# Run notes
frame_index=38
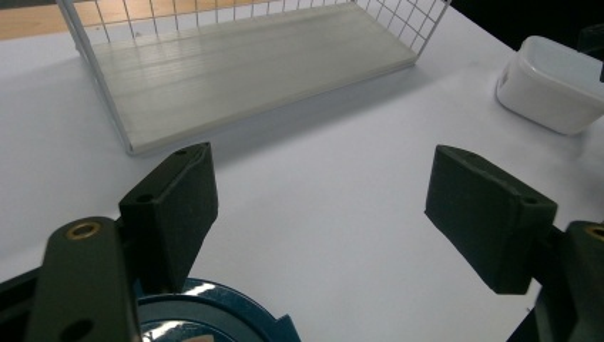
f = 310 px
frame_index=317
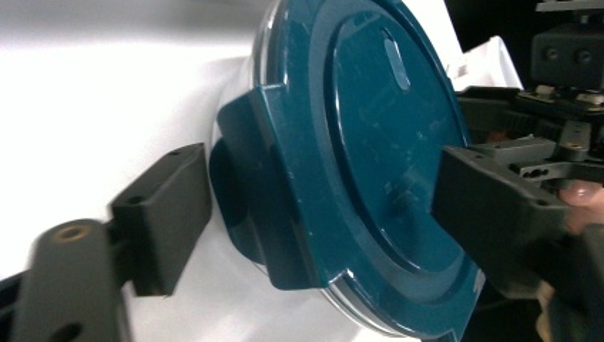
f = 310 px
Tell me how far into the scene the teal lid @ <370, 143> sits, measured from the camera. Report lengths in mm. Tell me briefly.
Depth: 91mm.
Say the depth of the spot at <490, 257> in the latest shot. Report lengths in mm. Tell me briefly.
Close to 76mm.
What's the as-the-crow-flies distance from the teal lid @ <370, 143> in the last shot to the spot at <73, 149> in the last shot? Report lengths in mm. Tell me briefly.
Best guess: 95mm.
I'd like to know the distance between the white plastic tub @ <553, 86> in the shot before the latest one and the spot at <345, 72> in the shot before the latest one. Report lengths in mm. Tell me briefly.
About 260mm, straight-line.
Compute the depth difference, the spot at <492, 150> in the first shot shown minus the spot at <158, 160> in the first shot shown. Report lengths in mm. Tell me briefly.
I'd say 101mm.
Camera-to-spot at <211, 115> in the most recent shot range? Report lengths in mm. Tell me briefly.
Around 140mm.
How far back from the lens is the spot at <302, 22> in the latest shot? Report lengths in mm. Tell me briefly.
Roughly 79mm.
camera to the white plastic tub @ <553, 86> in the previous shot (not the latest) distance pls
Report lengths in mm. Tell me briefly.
I'd estimate 382mm.
